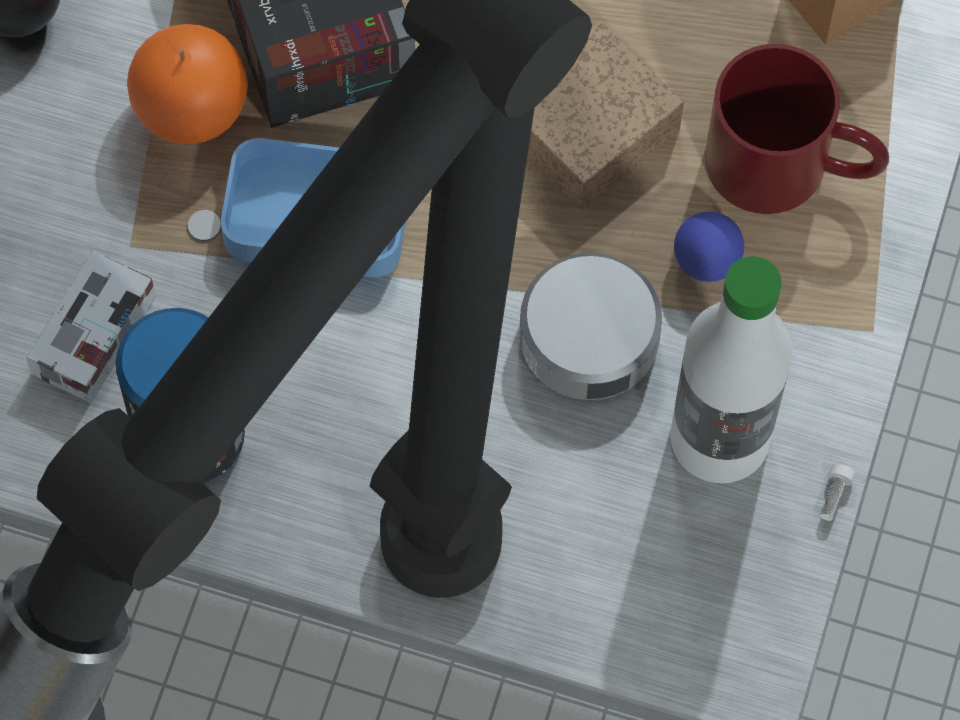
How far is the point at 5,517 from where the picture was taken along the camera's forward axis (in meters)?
1.90

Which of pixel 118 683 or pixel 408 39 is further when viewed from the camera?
pixel 118 683

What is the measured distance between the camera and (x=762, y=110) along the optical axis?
1.99 metres

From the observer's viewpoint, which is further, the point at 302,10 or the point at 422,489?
the point at 302,10

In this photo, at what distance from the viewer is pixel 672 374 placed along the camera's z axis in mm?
1927

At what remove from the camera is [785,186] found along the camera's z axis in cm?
193.2

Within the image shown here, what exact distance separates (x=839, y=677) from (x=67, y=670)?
1290 millimetres

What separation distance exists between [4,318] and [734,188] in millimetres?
452

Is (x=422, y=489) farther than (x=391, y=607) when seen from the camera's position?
No

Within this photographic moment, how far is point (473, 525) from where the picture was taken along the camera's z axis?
1.79m

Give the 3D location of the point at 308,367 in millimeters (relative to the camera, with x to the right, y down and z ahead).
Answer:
(-104, 5, 1927)

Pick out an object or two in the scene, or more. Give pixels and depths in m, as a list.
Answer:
- coin (204,225): 1.960 m
- can (590,326): 1.900 m

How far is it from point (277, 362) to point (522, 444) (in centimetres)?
56.0

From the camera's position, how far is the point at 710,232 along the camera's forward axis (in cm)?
191.5

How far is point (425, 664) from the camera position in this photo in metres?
2.61

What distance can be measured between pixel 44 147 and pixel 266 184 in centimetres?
14.1

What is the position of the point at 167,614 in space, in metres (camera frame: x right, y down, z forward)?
(-0.257, 0.209, 2.620)

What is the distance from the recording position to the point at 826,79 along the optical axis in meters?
1.92
